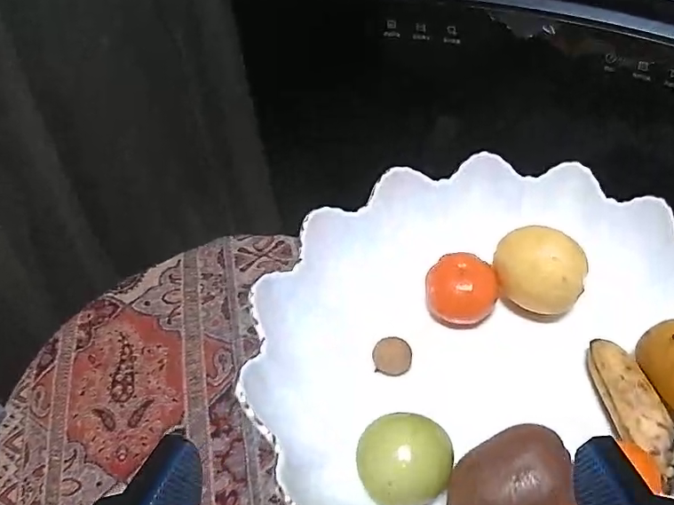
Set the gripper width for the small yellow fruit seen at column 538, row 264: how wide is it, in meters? 0.058 m
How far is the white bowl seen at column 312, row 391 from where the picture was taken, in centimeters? 29.8 cm
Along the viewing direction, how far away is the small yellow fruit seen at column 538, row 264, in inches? 12.6 in
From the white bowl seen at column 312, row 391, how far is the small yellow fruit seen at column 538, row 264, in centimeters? 15.2 cm
